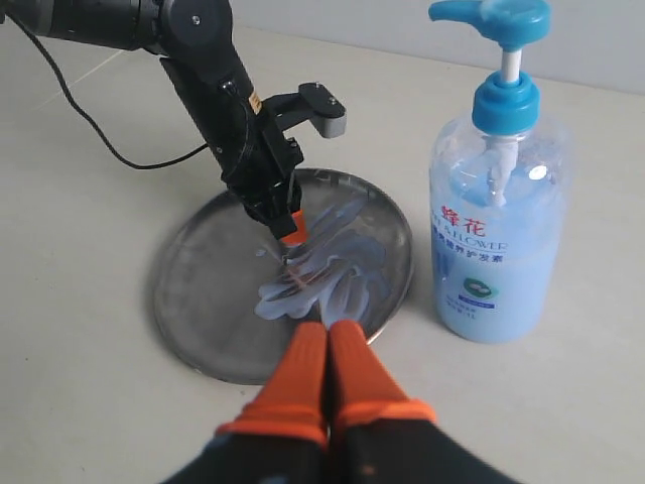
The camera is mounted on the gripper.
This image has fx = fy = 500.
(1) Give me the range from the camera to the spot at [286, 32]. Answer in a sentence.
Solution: Judging by eye, the spot at [286, 32] is 82.7cm from the camera.
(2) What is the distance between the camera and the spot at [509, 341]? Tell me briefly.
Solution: From the lens, the spot at [509, 341] is about 40.1cm away.
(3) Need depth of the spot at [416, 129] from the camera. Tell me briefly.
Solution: The camera depth at the spot at [416, 129] is 60.7cm.
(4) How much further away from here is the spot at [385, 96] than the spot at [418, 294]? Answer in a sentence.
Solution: The camera's distance to the spot at [385, 96] is greater than its distance to the spot at [418, 294] by 21.4cm.
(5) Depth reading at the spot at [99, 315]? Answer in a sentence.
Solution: The picture puts the spot at [99, 315] at a depth of 50.3cm.
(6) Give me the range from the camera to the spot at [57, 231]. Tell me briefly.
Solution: The spot at [57, 231] is at a depth of 59.7cm.
